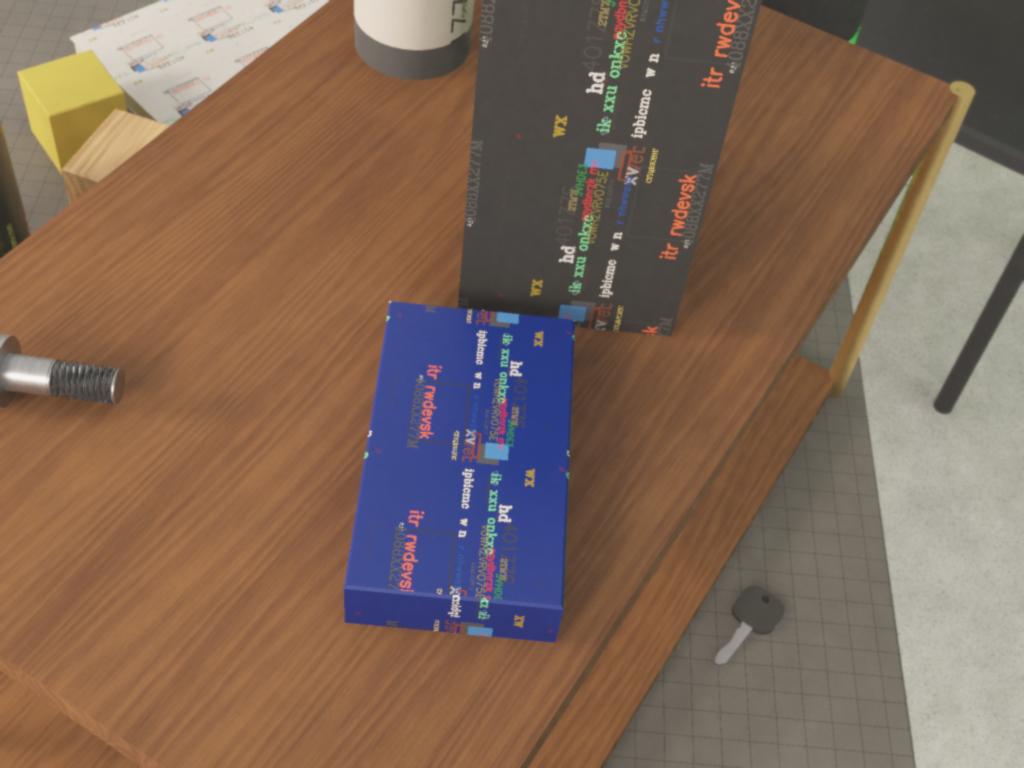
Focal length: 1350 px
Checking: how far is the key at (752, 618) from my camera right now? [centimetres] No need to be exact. 64cm
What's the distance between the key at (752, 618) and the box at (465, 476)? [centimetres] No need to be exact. 28cm
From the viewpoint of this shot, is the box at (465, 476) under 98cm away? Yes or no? yes
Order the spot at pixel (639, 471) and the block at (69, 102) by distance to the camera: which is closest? the spot at pixel (639, 471)
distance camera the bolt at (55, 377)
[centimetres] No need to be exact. 42cm
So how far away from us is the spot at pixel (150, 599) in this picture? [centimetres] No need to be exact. 39cm
